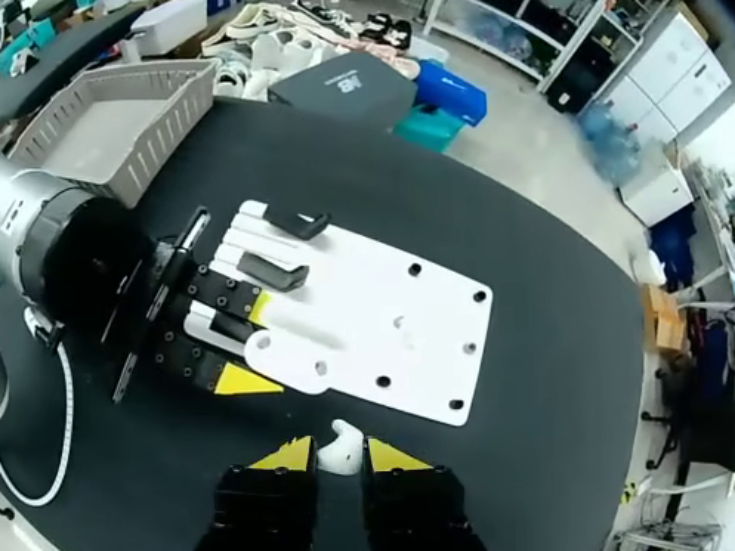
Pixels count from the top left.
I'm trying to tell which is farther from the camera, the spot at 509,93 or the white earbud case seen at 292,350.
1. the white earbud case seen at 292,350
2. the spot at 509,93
2
